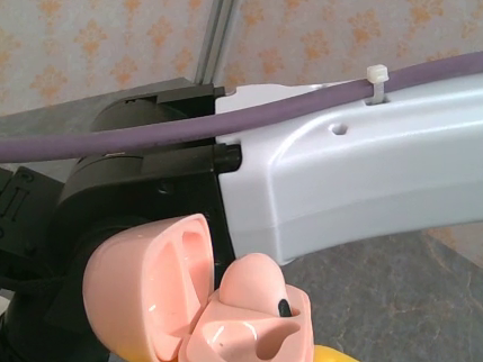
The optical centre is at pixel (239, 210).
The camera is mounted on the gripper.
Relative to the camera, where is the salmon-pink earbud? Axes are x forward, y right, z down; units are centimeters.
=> (8.1, 0.3, 1.3)
